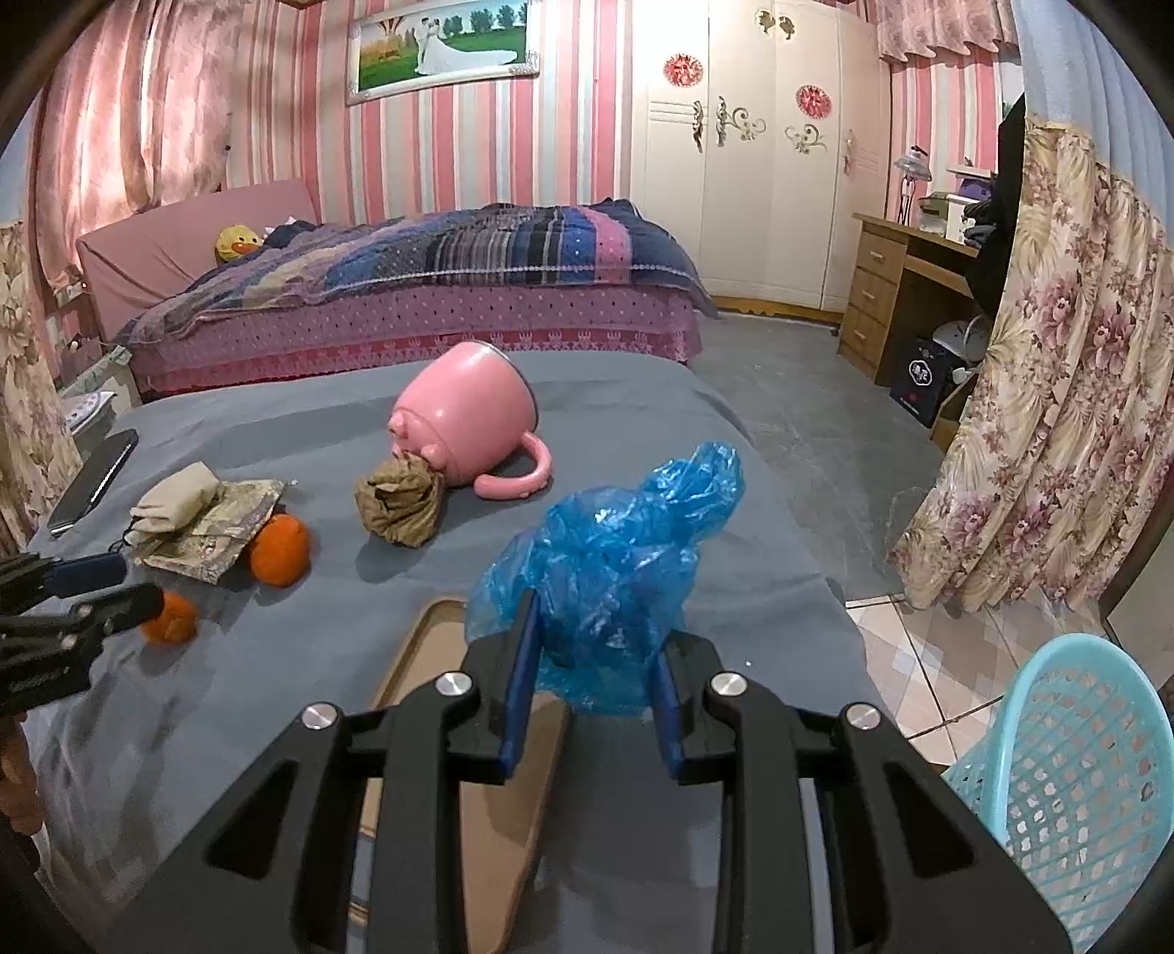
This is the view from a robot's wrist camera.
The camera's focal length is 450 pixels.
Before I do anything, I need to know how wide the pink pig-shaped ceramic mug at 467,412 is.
98 millimetres

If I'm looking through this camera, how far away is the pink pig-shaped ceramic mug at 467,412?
245 millimetres

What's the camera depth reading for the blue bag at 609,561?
107 millimetres

